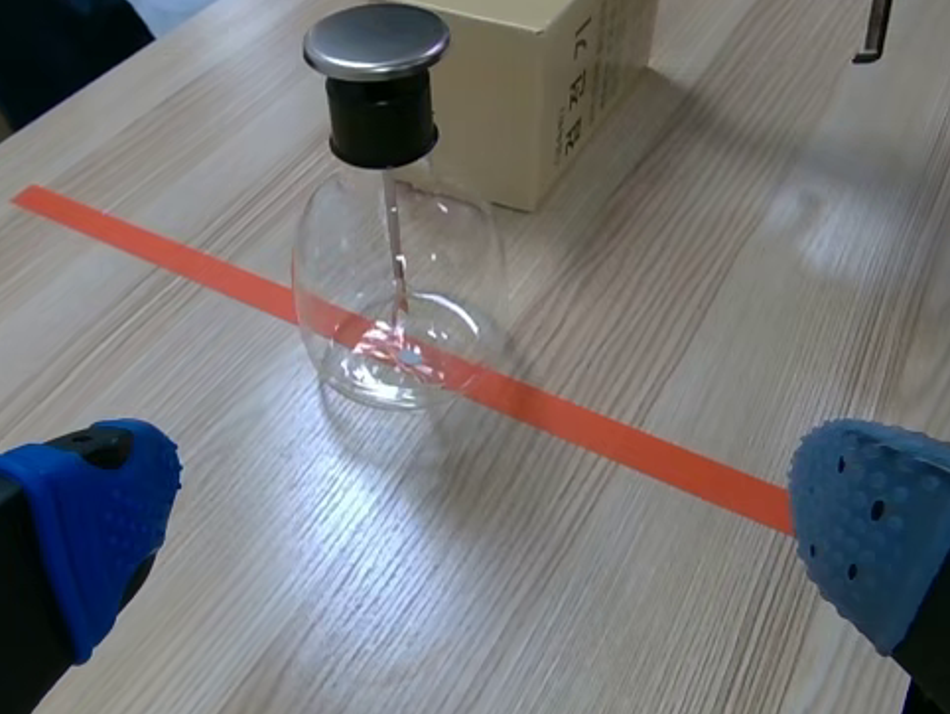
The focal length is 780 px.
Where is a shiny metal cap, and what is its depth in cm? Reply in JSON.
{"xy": [381, 40], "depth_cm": 25.3}
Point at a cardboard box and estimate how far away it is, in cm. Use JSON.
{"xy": [550, 30], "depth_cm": 35.6}
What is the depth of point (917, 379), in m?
0.341
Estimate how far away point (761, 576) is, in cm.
29.2
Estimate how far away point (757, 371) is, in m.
0.351
